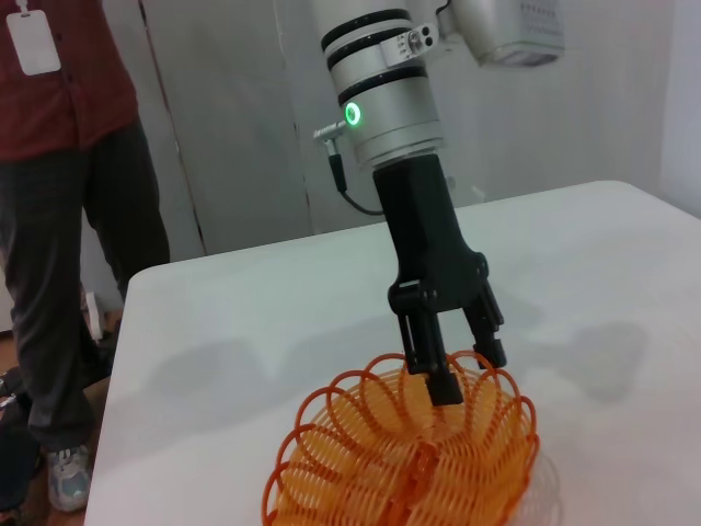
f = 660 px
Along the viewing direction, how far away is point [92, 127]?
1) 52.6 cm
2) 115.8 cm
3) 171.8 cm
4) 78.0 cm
2
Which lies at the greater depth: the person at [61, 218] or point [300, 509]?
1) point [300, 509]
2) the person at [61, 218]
2
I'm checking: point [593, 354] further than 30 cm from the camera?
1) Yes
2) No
1
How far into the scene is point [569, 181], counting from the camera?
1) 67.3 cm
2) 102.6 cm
2
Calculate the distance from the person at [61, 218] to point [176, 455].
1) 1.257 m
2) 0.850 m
2
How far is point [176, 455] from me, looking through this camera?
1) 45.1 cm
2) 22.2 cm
1
